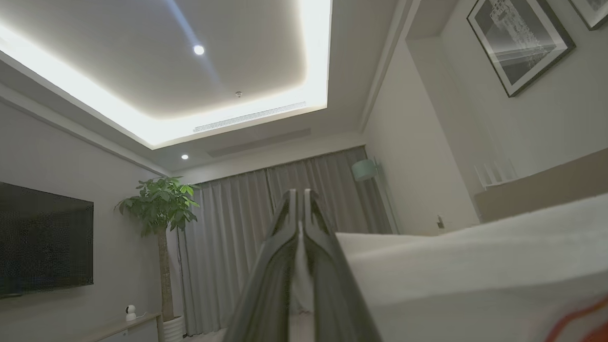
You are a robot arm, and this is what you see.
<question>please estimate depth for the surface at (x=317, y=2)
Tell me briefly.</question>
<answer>From where the picture was taken, the surface at (x=317, y=2) is about 193 cm away.</answer>
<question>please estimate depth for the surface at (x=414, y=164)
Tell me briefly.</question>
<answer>From where the picture was taken, the surface at (x=414, y=164) is about 229 cm away.</answer>
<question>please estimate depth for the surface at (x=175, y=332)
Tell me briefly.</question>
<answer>From where the picture was taken, the surface at (x=175, y=332) is about 242 cm away.</answer>
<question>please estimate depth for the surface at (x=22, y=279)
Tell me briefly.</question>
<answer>From where the picture was taken, the surface at (x=22, y=279) is about 140 cm away.</answer>
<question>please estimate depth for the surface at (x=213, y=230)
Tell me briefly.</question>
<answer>From where the picture was taken, the surface at (x=213, y=230) is about 345 cm away.</answer>
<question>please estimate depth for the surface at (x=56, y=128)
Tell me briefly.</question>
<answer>From where the picture was taken, the surface at (x=56, y=128) is about 201 cm away.</answer>
